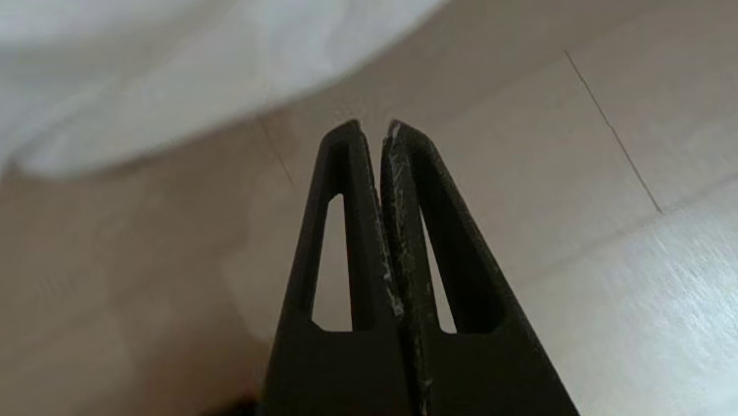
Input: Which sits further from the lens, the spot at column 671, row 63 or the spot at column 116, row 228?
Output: Measured from the camera, the farther of the spot at column 116, row 228 and the spot at column 671, row 63 is the spot at column 116, row 228.
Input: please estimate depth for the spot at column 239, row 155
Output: From where the picture was taken, the spot at column 239, row 155 is about 761 mm away.
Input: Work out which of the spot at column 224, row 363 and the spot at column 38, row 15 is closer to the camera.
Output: Comparing the spot at column 224, row 363 and the spot at column 38, row 15, the smaller distance from the camera belongs to the spot at column 38, row 15.
